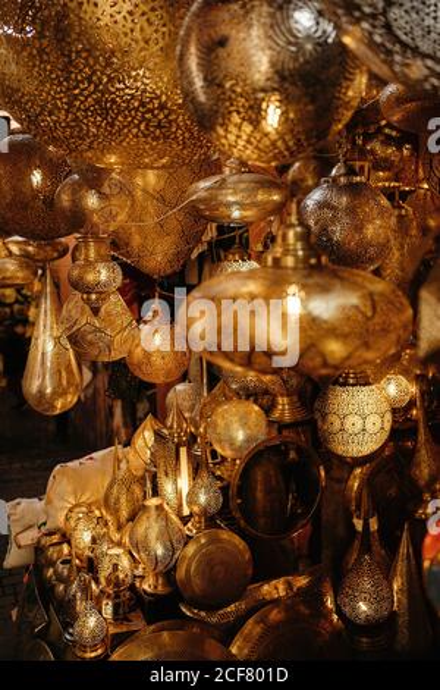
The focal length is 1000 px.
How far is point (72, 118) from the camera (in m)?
1.849
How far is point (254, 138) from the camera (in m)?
1.629
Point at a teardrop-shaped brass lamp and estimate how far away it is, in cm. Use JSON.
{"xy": [50, 360], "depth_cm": 299.5}
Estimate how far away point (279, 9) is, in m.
1.590
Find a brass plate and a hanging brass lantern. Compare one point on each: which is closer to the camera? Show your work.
Brass plate: at (172, 648), depth ≈ 291.2 cm
Hanging brass lantern: at (305, 309), depth ≈ 164.1 cm
Depths: 164.1 < 291.2
Closer to the camera: hanging brass lantern
